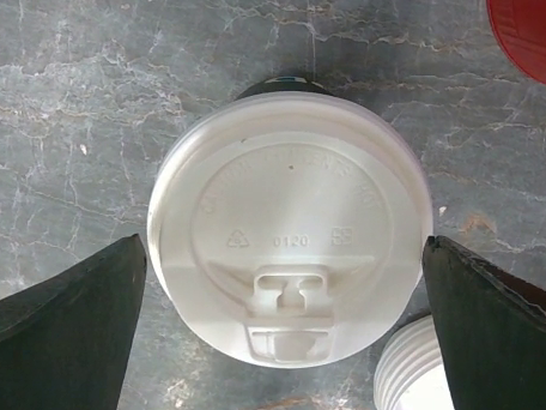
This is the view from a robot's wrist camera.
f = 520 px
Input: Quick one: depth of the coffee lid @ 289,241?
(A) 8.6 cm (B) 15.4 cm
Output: B
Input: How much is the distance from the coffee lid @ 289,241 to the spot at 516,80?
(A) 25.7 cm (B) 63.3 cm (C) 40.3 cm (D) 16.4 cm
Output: D
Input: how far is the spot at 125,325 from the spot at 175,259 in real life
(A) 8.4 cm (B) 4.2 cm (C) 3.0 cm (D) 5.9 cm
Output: C
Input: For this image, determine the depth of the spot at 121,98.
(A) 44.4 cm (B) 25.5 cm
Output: B
